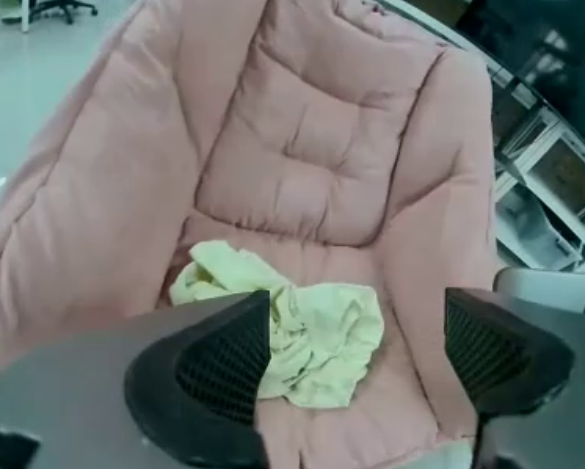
Query: Please tell me the depth of the cloth at x=298, y=333 as seen from the camera. (in centimetres) Roughly is fine. Digits only.
Result: 32
Query: Are the camera and the surface at x=548, y=167 separated by more than 55 cm? (yes/no)
Result: Yes.
Query: What's the depth of the surface at x=240, y=5 in this frame in centimetres? Roughly is fine. Digits only.
Result: 26
Query: What is the depth value of the surface at x=529, y=19 in centimetres? Roughly is fine. Digits only.
Result: 41
